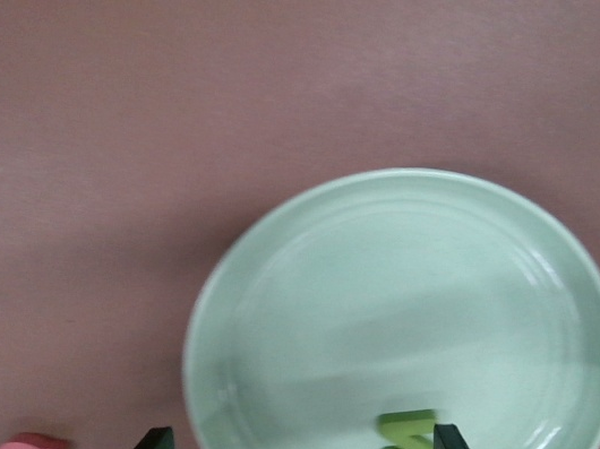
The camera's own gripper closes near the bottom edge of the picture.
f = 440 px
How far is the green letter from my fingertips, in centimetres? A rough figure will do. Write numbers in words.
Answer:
Eight centimetres
